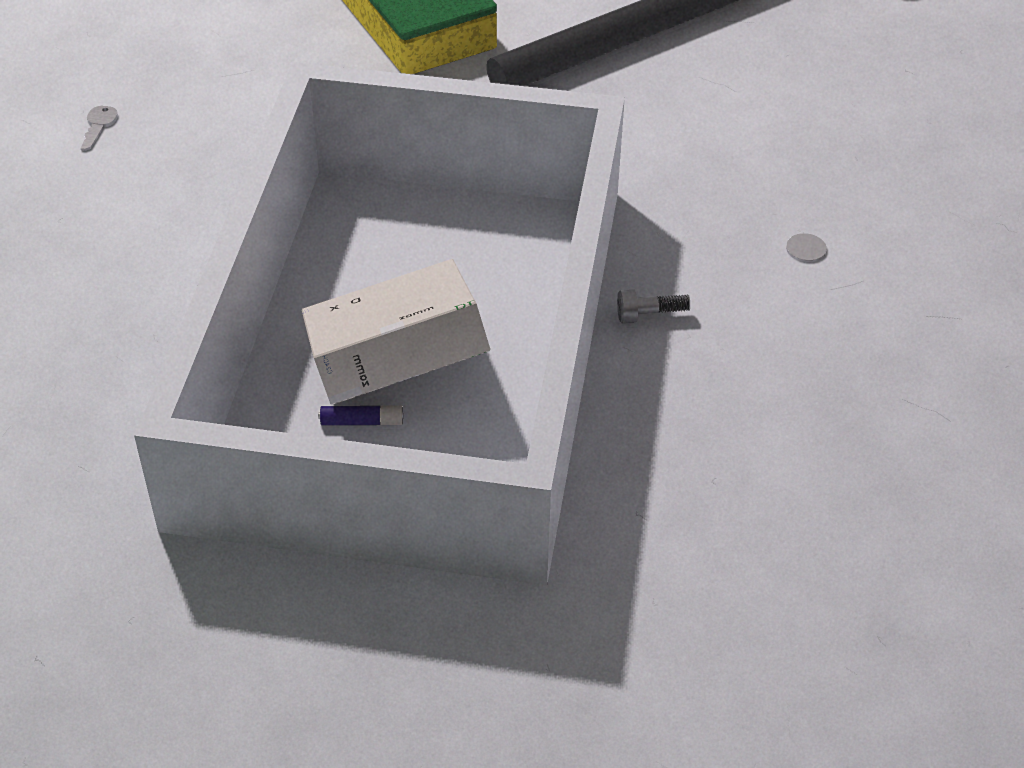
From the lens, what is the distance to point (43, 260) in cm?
96.1

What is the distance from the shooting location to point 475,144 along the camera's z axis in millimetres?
977

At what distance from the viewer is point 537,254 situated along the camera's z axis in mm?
964

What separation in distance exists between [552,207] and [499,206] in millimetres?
32

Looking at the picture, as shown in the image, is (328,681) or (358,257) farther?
(358,257)

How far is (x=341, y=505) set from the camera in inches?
30.86

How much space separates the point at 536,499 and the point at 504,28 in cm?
47.5

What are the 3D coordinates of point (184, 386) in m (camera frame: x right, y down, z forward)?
(-0.160, 0.001, 0.793)

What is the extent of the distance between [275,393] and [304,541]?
4.28 inches

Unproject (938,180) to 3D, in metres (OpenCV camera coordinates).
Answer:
(0.267, -0.128, 1.018)

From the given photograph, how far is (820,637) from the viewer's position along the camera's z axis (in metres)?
0.79

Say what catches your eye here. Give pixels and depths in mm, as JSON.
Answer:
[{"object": "bolt", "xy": [648, 305], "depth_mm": 921}, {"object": "key", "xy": [97, 123], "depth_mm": 1045}]

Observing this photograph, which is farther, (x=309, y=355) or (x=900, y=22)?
(x=900, y=22)

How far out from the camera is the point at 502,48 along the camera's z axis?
43.64 inches

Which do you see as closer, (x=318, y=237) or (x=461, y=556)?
(x=461, y=556)

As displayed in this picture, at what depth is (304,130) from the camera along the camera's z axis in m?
0.96

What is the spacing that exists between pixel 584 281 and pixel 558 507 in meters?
0.12

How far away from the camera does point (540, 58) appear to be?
106.5cm
